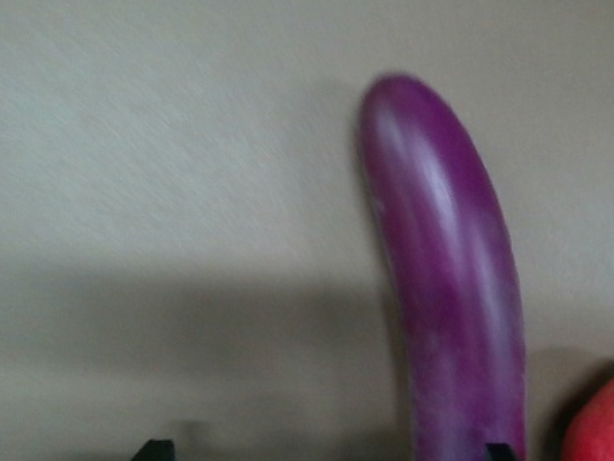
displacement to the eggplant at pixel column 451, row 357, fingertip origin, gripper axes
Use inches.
Right by 1.5in, up by 1.2in, forward by 0.0in.
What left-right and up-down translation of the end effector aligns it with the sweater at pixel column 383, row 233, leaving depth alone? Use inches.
Sweater not visible.
